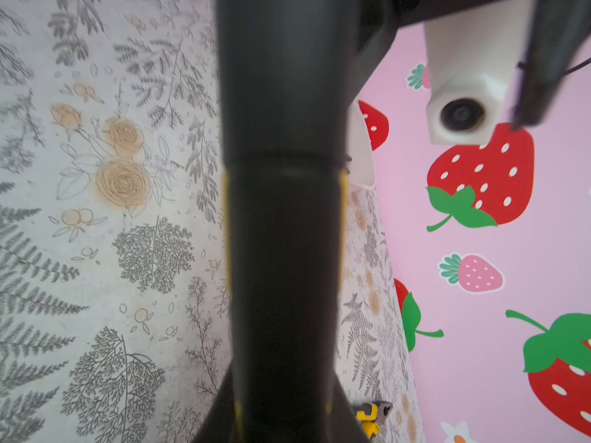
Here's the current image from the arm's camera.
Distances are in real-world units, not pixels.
The straight-line distance between pixel [187, 376] and pixel [6, 292] is one hundred twenty-nine millimetres.
Between pixel [180, 249] and pixel [6, 292], the one closer to the camera is pixel [6, 292].
The z-distance from the camera to pixel [159, 64] is two hundred forty-four millimetres.
The distance between the lens and pixel [406, 289] is five hundred eighty-one millimetres.
